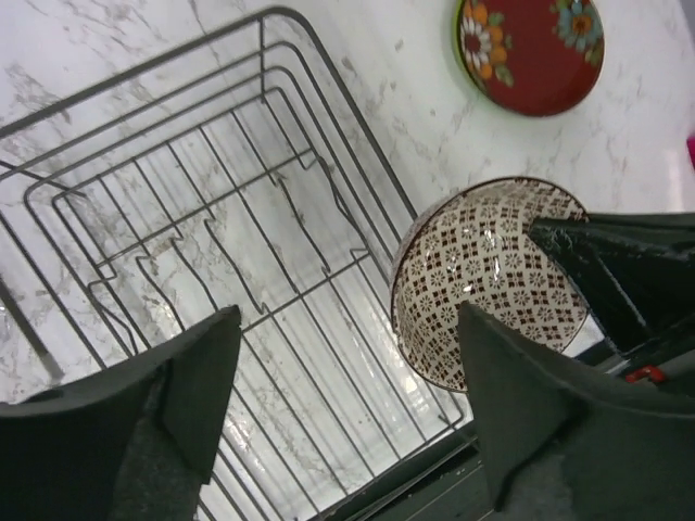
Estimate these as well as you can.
[INFO] the red patterned plate at pixel (532, 53) ahead of fingertips along the approach axis: 35.7 cm.
[INFO] the dish rack at pixel (218, 176) along-axis offset from the fingertips: 22.3 cm.
[INFO] end effector lateral offset to the speckled beige-brown patterned bowl at pixel (467, 250): 6.8 cm right.
[INFO] the speckled beige-brown patterned bowl at pixel (467, 250) along-axis offset from the fingertips: 8.1 cm.
